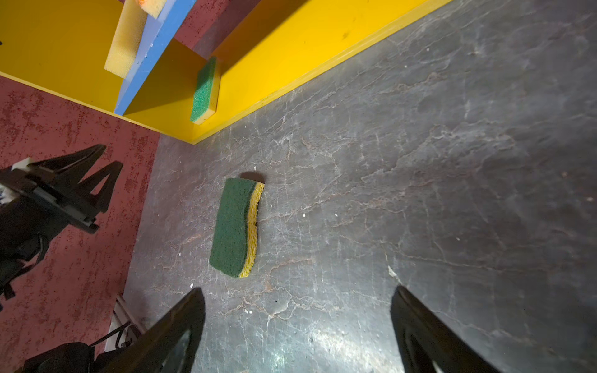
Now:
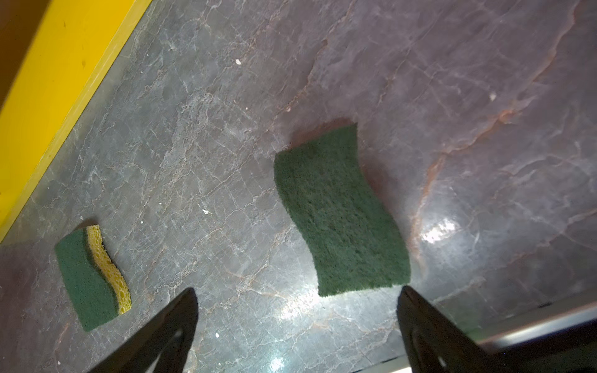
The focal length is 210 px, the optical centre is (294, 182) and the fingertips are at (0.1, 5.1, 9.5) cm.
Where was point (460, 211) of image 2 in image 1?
out of view
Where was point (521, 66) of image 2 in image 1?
out of view
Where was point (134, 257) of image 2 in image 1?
[277, 239]
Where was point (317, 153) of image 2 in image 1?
out of view
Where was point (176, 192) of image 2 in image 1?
[363, 219]
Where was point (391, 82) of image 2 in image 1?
out of view
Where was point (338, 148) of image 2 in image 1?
out of view
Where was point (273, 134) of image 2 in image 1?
out of view
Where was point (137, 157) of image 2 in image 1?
[340, 152]
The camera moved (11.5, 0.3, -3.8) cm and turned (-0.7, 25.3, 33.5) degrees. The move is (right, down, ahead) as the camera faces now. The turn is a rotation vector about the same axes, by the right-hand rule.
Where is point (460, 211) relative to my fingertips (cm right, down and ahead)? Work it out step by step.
Same point in image 1: out of view, so can't triangulate
Depth ≈ 14.7 cm
Right of the camera = (x - centre x) · depth / focal length = (460 - 294) · 14.7 / 210 = 11.6 cm
Down from the camera = (y - centre y) · depth / focal length = (211 - 182) · 14.7 / 210 = 2.0 cm
From the fingertips = (right, down, depth) - fingertips = (11.6, 2.0, 14.7) - (0.1, 5.1, 9.5) = (11.5, -3.1, 5.2) cm
Between the fingers? no
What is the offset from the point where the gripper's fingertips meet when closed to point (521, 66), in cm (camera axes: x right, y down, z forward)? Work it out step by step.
Same point in image 1: out of view, so can't triangulate
Depth ≈ 13.0 cm
Right of the camera ≈ 14.2 cm
Down from the camera ≈ -6.7 cm
From the fingertips = (right, down, depth) - fingertips = (14.2, -6.7, 13.0) - (0.1, 5.1, 9.5) = (14.1, -11.8, 3.5) cm
Between the fingers? no
